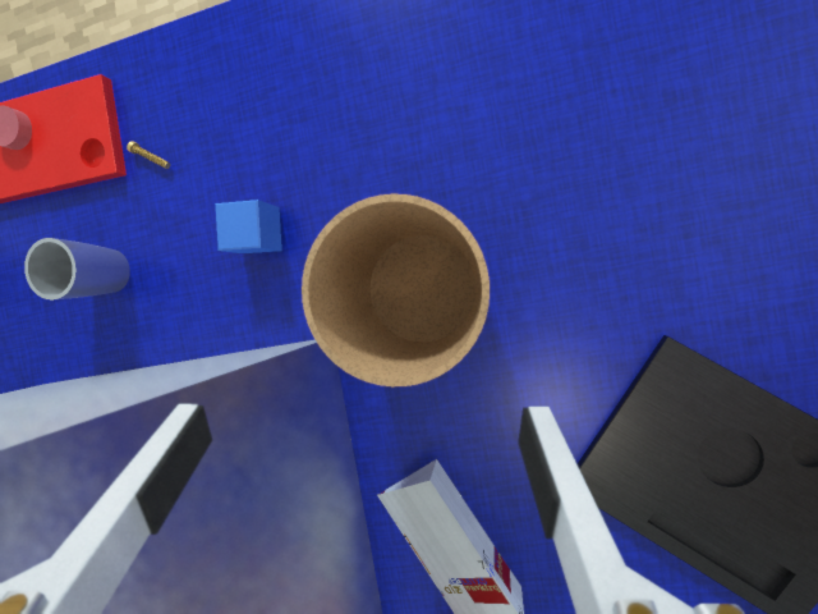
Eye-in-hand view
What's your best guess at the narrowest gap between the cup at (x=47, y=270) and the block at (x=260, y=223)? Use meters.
0.104 meters
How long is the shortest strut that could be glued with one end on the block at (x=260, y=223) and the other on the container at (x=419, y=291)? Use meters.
0.072 meters
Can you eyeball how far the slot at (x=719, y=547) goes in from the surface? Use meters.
0.006 meters
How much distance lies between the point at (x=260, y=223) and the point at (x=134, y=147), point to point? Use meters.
0.144 meters
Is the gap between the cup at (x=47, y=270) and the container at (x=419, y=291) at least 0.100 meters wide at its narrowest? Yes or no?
yes
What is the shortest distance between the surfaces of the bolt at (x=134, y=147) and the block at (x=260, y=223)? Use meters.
0.072 meters
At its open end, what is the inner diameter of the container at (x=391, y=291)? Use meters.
0.091 meters
